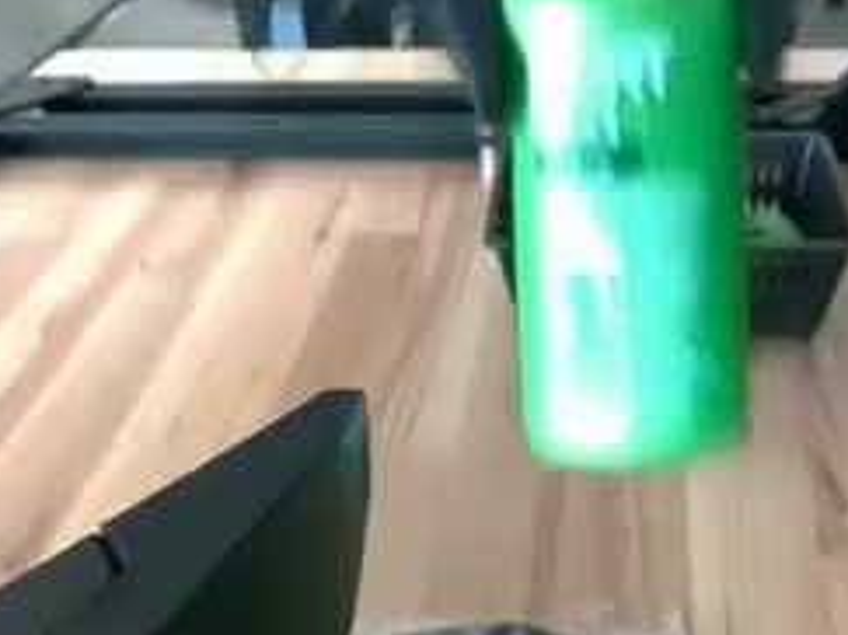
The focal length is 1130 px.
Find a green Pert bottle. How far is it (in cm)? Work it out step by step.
Position in the image: (626, 127)
Edge pixels: (510, 160), (743, 151)
Apparent size = sqrt((743 - 510)^2 + (160 - 151)^2) = 233 px
Real size: about 3.6 cm
Distance = focal length * real size / apparent size = 1130 * 3.6 / 233 = 17.5 cm
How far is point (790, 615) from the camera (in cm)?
35.8
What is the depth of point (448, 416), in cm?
45.1
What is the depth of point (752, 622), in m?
0.356
